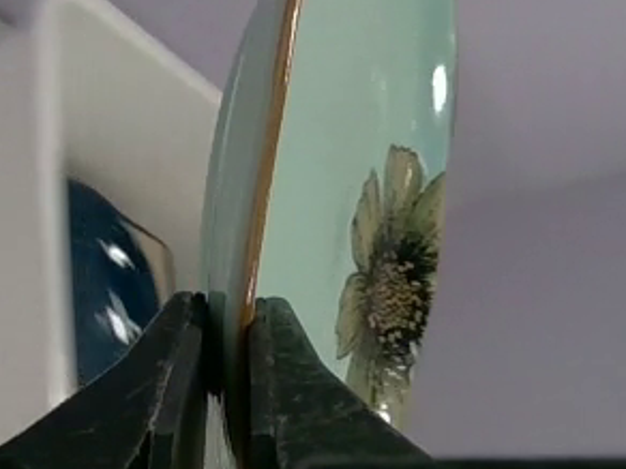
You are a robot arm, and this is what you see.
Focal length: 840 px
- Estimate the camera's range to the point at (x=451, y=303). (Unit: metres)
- 0.972 m.
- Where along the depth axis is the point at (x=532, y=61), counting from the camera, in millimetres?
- I'd estimate 742 mm.
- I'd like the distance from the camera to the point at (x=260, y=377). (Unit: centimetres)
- Its depth is about 10.2 cm.
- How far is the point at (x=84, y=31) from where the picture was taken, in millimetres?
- Maybe 398 mm.
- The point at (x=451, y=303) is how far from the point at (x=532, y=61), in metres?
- I get 0.327 m.
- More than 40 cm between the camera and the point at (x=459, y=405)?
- Yes
